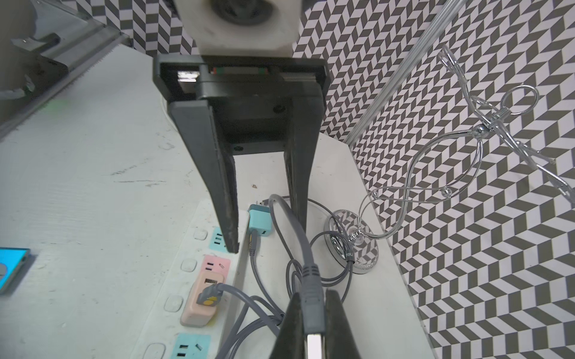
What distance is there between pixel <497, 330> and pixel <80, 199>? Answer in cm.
65.7 centimeters
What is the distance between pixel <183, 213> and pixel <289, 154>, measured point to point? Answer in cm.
Looks like 27.6 centimeters.
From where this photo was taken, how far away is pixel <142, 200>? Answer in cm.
Approximately 30.5 centimeters.
